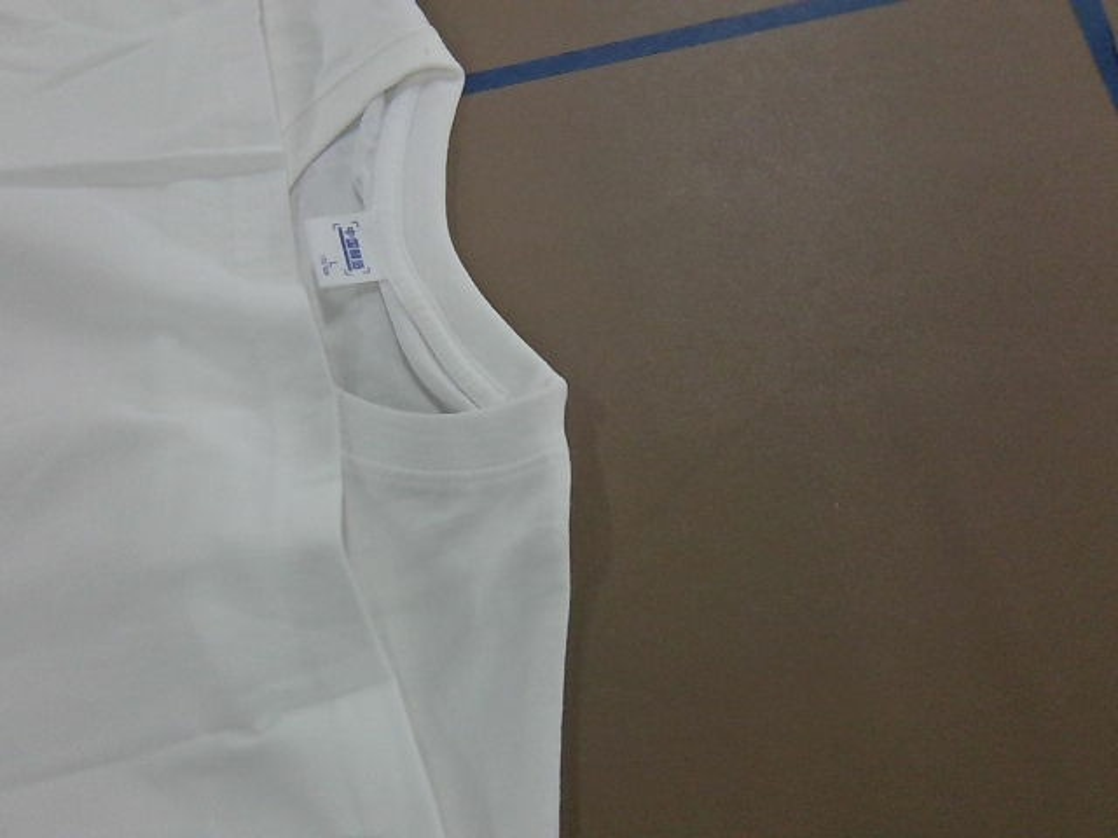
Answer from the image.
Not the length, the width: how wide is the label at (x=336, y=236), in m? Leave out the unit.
0.023

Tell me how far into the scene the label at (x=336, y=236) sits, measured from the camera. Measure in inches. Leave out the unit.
12.1

